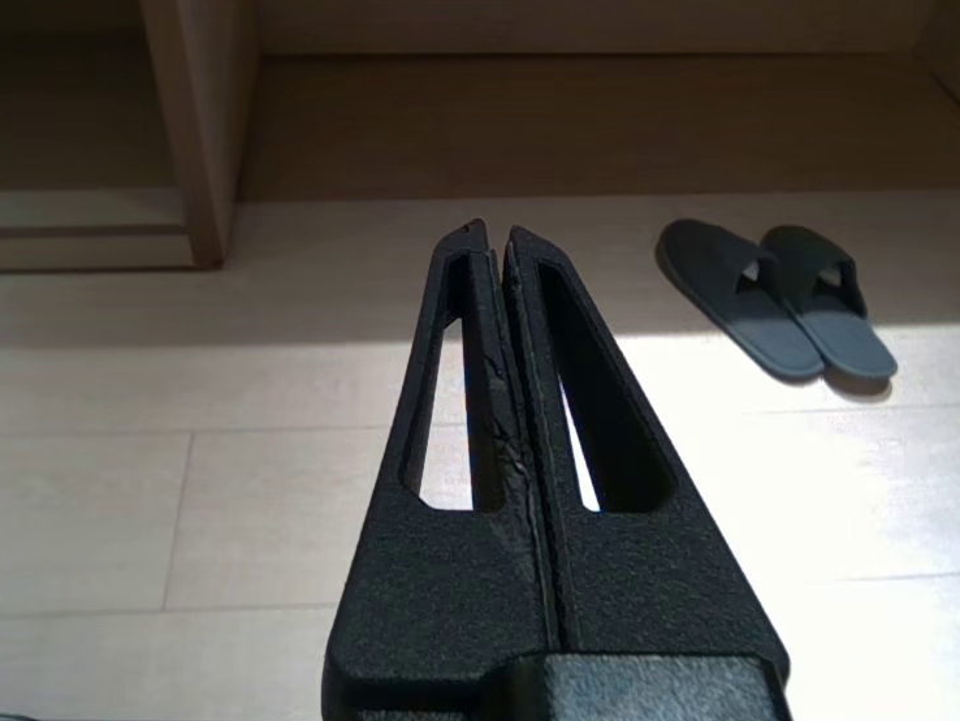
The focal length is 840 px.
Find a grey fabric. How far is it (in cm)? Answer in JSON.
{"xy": [704, 257], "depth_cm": 106.2}
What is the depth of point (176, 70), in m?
0.875
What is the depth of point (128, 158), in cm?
110.6
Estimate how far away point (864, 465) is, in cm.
87.9
